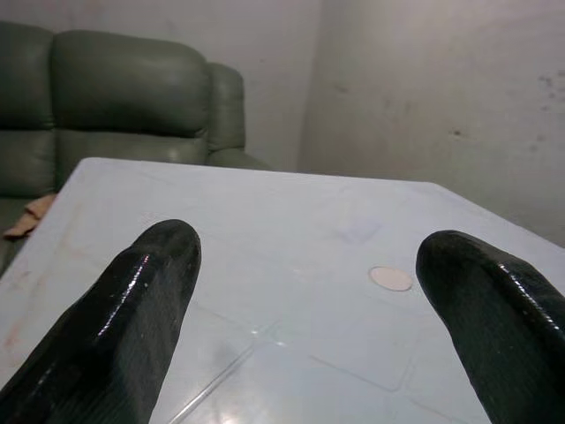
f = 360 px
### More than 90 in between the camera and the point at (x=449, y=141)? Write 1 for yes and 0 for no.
0

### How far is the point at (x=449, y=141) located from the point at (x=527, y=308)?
98.5 cm

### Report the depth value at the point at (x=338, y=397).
25.9 cm

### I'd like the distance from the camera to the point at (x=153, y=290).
6.9 cm

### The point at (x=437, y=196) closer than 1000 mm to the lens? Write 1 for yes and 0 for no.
1

